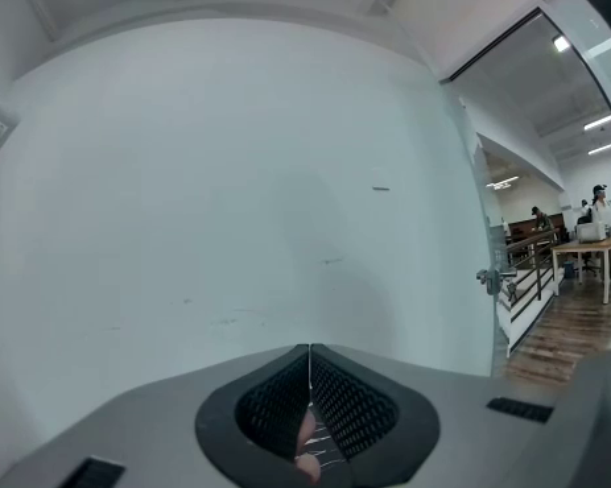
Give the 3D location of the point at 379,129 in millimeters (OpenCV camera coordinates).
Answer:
(341, -535, 827)

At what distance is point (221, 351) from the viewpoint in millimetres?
557

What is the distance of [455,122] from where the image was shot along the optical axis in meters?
1.067

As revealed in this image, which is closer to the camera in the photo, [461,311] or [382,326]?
[382,326]

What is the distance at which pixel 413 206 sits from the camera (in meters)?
0.840

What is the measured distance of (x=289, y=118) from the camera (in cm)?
70.3

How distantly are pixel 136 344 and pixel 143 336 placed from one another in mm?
38

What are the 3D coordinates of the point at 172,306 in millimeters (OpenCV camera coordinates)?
(-412, 191, 532)

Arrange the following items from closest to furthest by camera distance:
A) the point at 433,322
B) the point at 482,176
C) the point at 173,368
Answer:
the point at 173,368 → the point at 433,322 → the point at 482,176

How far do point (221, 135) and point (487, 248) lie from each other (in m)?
1.586

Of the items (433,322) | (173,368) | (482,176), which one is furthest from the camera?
(482,176)

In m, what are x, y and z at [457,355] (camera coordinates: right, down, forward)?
(0.855, 0.624, 0.861)

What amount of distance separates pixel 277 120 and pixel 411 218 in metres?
0.691

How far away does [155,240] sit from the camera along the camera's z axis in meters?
0.537

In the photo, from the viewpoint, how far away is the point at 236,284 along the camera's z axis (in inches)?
23.63

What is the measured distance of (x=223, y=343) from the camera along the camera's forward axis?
56.4cm

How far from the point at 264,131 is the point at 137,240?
0.568 m

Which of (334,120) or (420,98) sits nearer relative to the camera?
(334,120)

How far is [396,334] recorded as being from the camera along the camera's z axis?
2.451 feet

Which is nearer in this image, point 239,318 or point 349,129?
point 239,318

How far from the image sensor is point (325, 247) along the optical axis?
69.6 centimetres

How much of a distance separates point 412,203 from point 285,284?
669 mm

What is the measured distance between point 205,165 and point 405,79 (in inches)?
49.72
